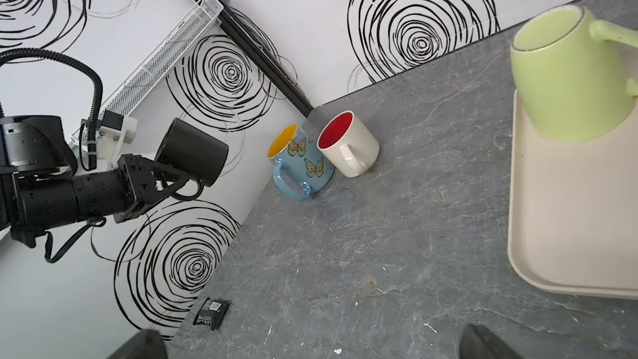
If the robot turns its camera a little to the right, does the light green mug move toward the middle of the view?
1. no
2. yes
2
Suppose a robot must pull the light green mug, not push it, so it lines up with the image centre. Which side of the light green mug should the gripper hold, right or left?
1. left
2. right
1
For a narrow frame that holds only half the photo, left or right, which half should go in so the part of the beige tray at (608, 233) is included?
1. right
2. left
1
